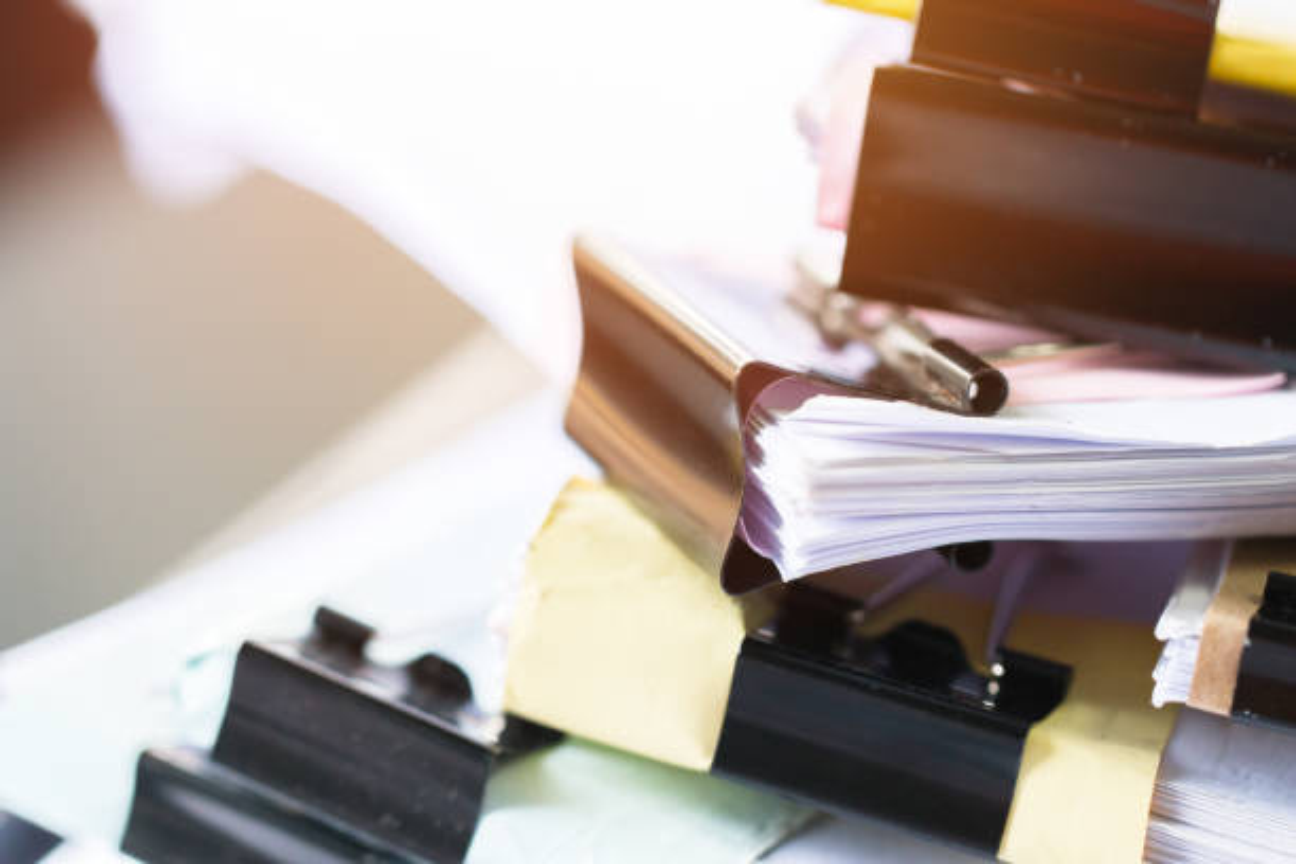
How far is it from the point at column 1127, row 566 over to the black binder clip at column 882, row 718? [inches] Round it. 3 inches
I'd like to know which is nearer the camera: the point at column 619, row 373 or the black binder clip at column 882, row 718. the black binder clip at column 882, row 718
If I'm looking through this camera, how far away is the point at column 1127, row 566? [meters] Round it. 0.40 meters
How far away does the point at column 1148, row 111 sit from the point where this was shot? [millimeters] 364 millimeters
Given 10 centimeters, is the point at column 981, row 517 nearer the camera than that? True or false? false
